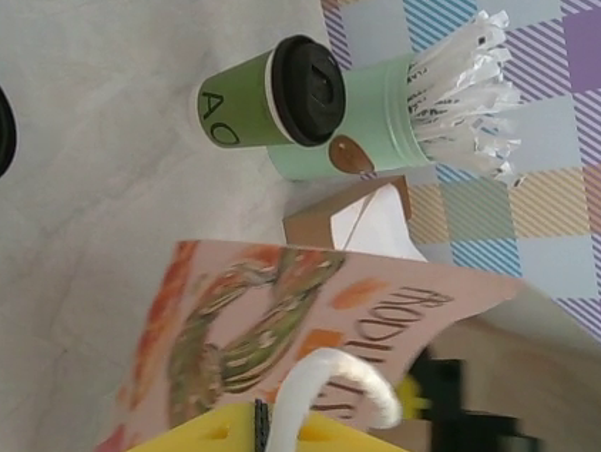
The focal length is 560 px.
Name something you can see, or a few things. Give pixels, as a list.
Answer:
- paper bag (281, 322)

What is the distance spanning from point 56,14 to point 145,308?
228mm

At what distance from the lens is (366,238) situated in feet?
2.197

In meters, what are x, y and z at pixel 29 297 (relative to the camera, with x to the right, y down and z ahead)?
(-0.178, 0.047, 0.354)

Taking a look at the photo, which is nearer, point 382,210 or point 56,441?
point 56,441

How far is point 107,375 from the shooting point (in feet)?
1.312

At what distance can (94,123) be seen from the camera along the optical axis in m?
0.406

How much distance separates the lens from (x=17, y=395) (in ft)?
1.126

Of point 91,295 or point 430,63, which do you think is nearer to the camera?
point 91,295

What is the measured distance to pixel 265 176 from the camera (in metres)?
0.580

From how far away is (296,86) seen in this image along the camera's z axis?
1.398 feet

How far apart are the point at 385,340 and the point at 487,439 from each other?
5.8 centimetres

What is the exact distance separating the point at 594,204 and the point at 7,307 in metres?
0.656

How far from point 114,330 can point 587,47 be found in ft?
1.934

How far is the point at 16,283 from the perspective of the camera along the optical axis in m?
0.347

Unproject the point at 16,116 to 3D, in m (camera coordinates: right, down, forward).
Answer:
(-0.187, -0.072, 0.354)

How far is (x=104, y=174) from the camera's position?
0.411 m

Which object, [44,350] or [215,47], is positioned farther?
[215,47]
